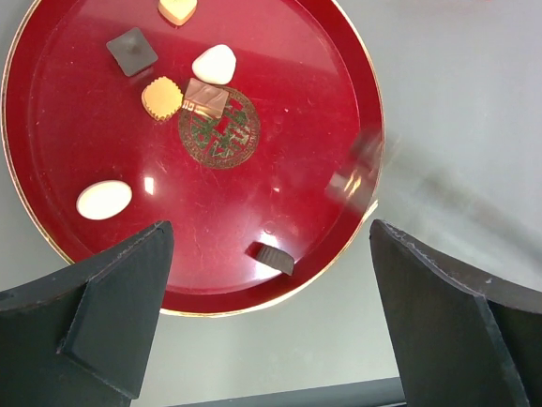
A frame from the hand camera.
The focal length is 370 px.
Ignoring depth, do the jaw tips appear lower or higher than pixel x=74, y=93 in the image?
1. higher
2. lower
2
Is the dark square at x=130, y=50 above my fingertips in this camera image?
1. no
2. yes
2
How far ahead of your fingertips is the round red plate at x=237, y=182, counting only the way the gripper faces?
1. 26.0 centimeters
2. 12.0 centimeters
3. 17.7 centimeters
2
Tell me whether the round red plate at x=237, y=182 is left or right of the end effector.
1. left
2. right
1
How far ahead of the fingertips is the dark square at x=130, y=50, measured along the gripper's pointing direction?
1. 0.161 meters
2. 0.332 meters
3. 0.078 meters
1
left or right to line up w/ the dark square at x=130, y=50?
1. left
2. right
1
